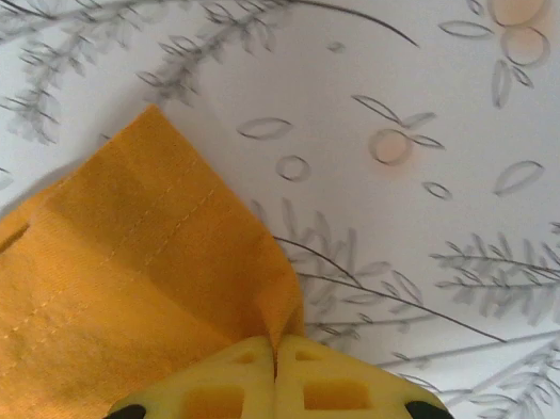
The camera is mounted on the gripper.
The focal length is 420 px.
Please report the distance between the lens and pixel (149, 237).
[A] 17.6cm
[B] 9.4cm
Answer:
B
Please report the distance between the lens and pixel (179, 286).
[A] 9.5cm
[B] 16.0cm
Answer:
A
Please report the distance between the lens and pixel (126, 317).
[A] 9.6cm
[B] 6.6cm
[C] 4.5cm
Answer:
A
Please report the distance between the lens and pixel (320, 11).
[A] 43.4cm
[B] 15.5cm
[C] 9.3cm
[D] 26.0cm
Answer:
C
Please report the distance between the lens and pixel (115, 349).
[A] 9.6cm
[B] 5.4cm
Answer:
A
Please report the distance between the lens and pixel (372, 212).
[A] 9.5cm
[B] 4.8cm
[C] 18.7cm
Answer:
A
